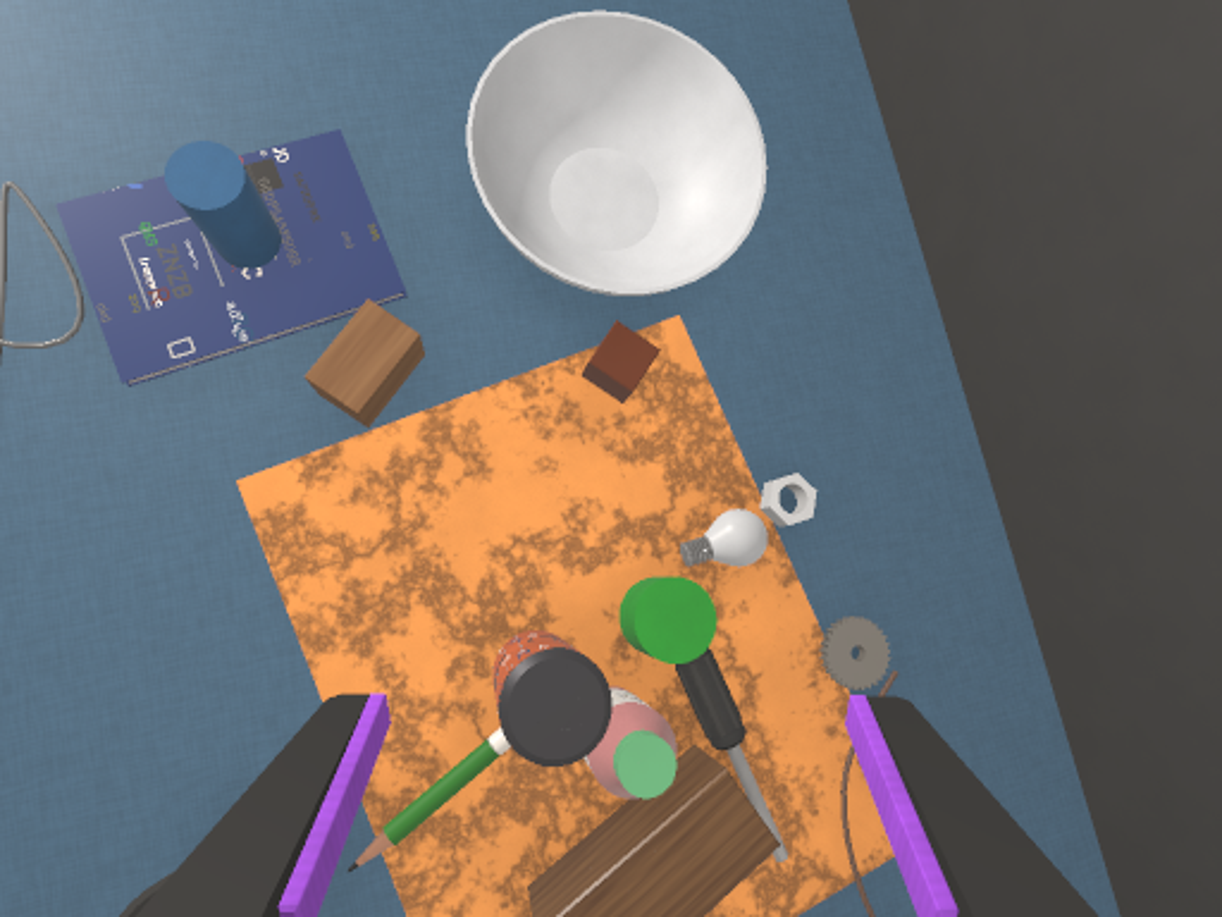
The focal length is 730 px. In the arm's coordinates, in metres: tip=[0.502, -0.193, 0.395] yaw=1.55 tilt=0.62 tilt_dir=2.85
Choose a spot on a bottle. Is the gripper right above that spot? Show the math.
Bottle: at (633, 751)
Spot straight below the gripper: (508, 608)
Error right in the image ~ 0.059 m
Error up in the image ~ -0.066 m
Image right, in the arm's axes = (cos(yaw), sin(yaw)) = (cos(1.55), sin(1.55)) = (0.021, 1.000)
Image up, in the arm's axes = (-sin(yaw), cos(yaw)) = (-1.000, 0.021)
Move = error right * image right + error up * image up = 0.059 * (0.021, 1.000) + (-0.066) * (-1.000, 0.021) = (0.067, 0.058) m
New position = tip + move = (0.502, -0.193) + (0.067, 0.058) = (0.569, -0.135) m
Distance to move = sqrt(0.067**2 + 0.058**2) = 0.089 m
Lined up (within 0.02 m)? 0.089 >= 0.02, so no
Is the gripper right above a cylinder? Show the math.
Cylinder: at (669, 619)
Spot straight below the gripper: (508, 608)
Error right in the image ~ 0.094 m
Error up in the image ~ -0.005 m
Image right, in the arm's axes = (cos(yaw), sin(yaw)) = (cos(1.55), sin(1.55)) = (0.021, 1.000)
Image up, in the arm's axes = (-sin(yaw), cos(yaw)) = (-1.000, 0.021)
Move = error right * image right + error up * image up = 0.094 * (0.021, 1.000) + (-0.005) * (-1.000, 0.021) = (0.007, 0.094) m
New position = tip + move = (0.502, -0.193) + (0.007, 0.094) = (0.509, -0.099) m
Distance to move = sqrt(0.007**2 + 0.094**2) = 0.094 m
Lined up (within 0.02 m)? 0.094 >= 0.02, so no
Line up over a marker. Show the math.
Marker: at (435, 796)
Spot straight below the gripper: (508, 608)
Error right in the image ~ -0.040 m
Error up in the image ~ -0.109 m
Image right, in the arm's axes = (cos(yaw), sin(yaw)) = (cos(1.55), sin(1.55)) = (0.021, 1.000)
Image up, in the arm's axes = (-sin(yaw), cos(yaw)) = (-1.000, 0.021)
Move = error right * image right + error up * image up = -0.040 * (0.021, 1.000) + (-0.109) * (-1.000, 0.021) = (0.108, -0.042) m
New position = tip + move = (0.502, -0.193) + (0.108, -0.042) = (0.610, -0.235) m
Distance to move = sqrt(0.108**2 + (-0.042)**2) = 0.116 m
Already lined up (within 0.02 m)? 0.116 >= 0.02, so no
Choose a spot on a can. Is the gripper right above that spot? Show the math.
Can: at (550, 698)
Spot straight below the gripper: (508, 608)
Error right in the image ~ 0.014 m
Error up in the image ~ -0.036 m
Image right, in the arm's axes = (cos(yaw), sin(yaw)) = (cos(1.55), sin(1.55)) = (0.021, 1.000)
Image up, in the arm's axes = (-sin(yaw), cos(yaw)) = (-1.000, 0.021)
Move = error right * image right + error up * image up = 0.014 * (0.021, 1.000) + (-0.036) * (-1.000, 0.021) = (0.036, 0.013) m
New position = tip + move = (0.502, -0.193) + (0.036, 0.013) = (0.538, -0.180) m
Distance to move = sqrt(0.036**2 + 0.013**2) = 0.038 m
Lined up (within 0.02 m)? 0.038 >= 0.02, so no
